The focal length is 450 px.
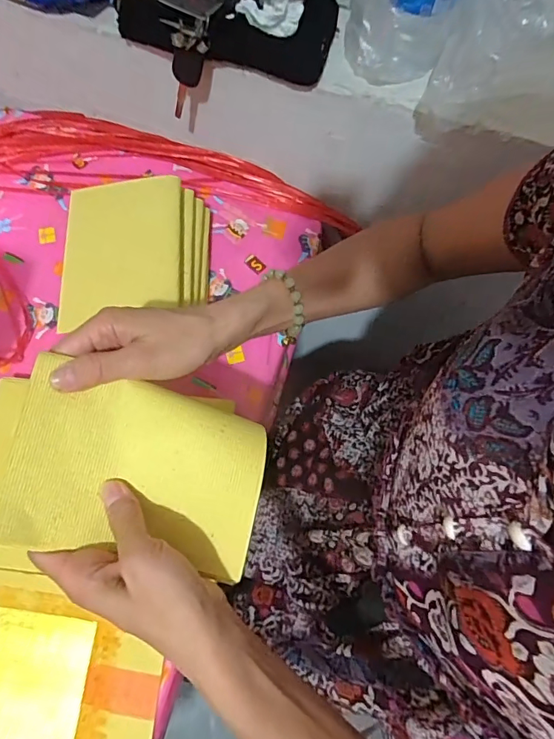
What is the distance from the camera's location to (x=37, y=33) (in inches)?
17.15

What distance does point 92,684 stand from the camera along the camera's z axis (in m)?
0.366

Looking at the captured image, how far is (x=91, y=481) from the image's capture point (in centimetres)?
28.3

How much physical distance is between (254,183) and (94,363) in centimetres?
33.9

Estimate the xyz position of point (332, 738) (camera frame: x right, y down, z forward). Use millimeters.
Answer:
(28, 206, 273)

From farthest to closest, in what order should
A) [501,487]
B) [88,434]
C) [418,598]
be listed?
[418,598] → [88,434] → [501,487]

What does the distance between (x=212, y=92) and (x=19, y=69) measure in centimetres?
25.5

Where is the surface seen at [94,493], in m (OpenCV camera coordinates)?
(-0.119, 0.078, 0.283)

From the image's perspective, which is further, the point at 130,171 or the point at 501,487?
the point at 130,171

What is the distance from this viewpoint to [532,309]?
0.776 feet

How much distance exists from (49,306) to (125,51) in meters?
0.278

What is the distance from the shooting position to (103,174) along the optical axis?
1.670ft

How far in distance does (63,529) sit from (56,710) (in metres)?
0.200

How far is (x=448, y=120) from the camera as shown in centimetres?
41.1

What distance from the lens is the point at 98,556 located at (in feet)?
0.883

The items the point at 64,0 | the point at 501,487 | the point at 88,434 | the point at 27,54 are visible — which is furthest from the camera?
the point at 27,54

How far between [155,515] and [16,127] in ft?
1.664

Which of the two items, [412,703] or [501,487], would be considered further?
[412,703]

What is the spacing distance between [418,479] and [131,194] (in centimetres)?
36.4

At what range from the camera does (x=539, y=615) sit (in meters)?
0.223

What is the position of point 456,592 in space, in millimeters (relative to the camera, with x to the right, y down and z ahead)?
(95, 120, 266)

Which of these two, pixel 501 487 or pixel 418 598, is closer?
pixel 501 487

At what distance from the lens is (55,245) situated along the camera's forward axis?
0.479 meters
